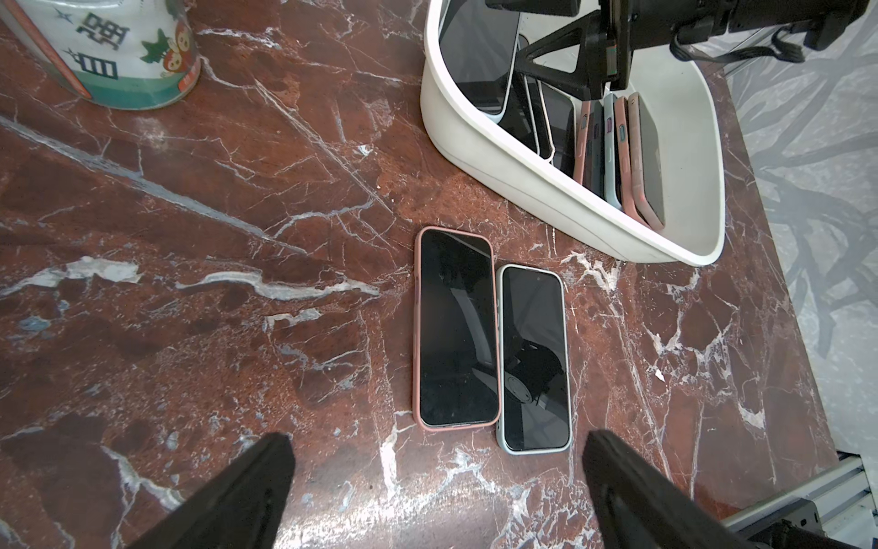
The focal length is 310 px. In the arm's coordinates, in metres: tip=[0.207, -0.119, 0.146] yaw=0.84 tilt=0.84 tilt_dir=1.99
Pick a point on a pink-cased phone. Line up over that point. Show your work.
Pink-cased phone: pixel (416, 351)
Spot straight below the gripper: (355, 403)
Offset right in the picture: about 0.040 m
Offset up in the picture: about 0.033 m
Picture right, in the arm's axes = (cos(yaw), sin(yaw)) = (cos(0.84), sin(0.84)) = (0.667, 0.745)
Picture up, in the arm's axes = (-sin(yaw), cos(yaw)) = (-0.745, 0.667)
Move = offset right * picture right + offset up * picture up = 0.040 * (0.667, 0.745) + 0.033 * (-0.745, 0.667) = (0.002, 0.052) m
Goal = tip + move = (0.207, -0.119) + (0.002, 0.052) = (0.209, -0.067) m
Distance to move = sqrt(0.002^2 + 0.052^2) = 0.052 m
Lined up before the move (within 0.02 m)? 0.052 >= 0.02, so no
